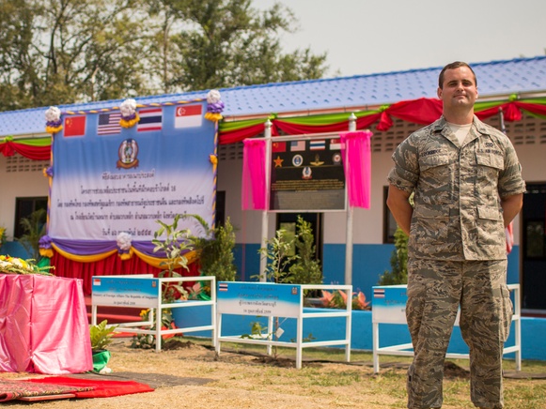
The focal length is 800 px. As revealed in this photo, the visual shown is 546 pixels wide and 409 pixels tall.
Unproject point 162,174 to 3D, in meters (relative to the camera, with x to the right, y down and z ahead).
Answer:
(-1.90, -0.52, 13.60)

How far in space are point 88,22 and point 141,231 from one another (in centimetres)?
1957

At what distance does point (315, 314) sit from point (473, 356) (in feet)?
13.8

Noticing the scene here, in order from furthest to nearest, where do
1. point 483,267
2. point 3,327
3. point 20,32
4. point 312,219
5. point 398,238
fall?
point 20,32 → point 312,219 → point 398,238 → point 3,327 → point 483,267

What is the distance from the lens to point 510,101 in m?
11.2

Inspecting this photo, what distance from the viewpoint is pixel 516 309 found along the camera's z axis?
29.1ft

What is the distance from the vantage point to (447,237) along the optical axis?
4226mm

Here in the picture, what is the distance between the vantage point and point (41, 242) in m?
14.7

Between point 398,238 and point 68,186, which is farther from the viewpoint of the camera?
point 68,186

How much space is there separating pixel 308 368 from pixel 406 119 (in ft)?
14.6

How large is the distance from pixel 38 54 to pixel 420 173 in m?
29.0

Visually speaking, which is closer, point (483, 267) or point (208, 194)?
point (483, 267)

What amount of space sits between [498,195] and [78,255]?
11.1m

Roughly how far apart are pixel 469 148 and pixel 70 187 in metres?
11.4

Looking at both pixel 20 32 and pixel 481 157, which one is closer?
pixel 481 157

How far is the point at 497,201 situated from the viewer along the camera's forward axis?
4435 millimetres

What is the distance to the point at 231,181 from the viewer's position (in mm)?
14540

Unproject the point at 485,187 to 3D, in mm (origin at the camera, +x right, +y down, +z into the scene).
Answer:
(1146, -93, 4363)

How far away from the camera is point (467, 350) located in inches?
408

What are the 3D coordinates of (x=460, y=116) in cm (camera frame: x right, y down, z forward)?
(103, -48, 444)

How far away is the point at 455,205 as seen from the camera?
4.27m

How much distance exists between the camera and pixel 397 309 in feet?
26.8

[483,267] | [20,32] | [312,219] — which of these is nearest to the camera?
[483,267]
